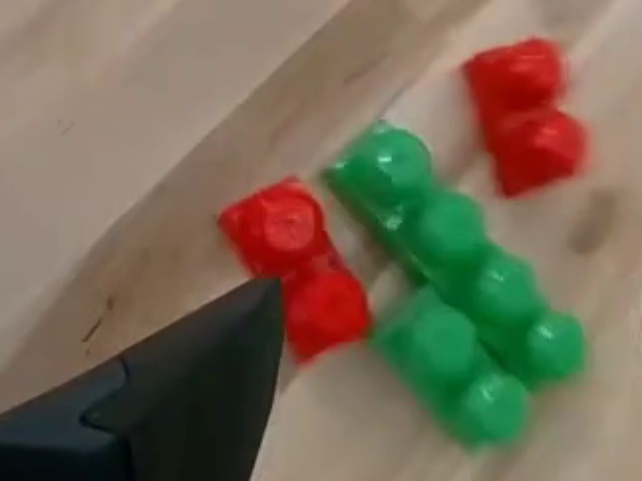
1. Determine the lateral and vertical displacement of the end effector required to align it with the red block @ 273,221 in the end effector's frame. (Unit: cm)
left: 5.7 cm; down: 2.7 cm
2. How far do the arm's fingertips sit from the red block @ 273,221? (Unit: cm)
12.2 cm
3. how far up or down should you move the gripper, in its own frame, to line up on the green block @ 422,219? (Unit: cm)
down: 3.5 cm
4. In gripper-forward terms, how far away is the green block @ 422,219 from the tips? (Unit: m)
0.126 m
